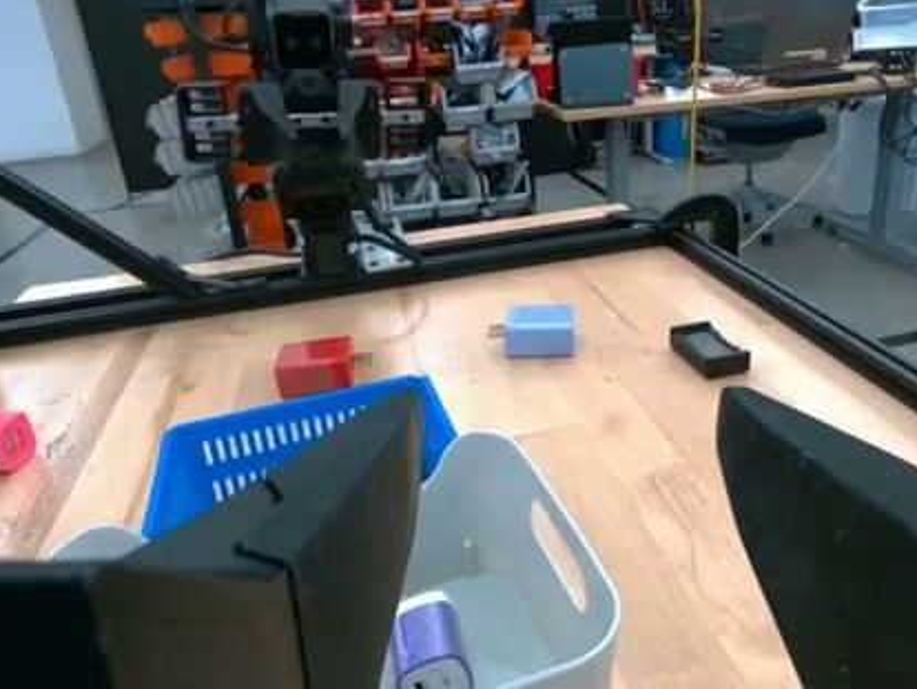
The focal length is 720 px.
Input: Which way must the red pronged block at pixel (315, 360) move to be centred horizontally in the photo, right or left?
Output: right
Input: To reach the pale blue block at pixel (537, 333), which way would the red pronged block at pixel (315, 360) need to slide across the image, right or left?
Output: right
